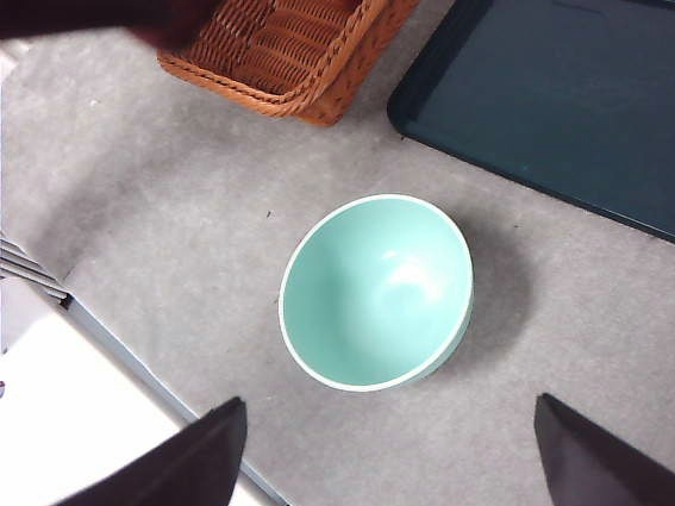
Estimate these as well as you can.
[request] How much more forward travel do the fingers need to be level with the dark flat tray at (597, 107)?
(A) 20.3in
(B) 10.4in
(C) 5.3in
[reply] B
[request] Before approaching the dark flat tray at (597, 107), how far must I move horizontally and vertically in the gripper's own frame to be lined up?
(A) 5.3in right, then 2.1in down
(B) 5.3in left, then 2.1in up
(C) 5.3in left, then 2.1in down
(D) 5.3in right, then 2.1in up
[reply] D
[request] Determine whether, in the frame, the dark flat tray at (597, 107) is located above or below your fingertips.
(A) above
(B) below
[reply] A
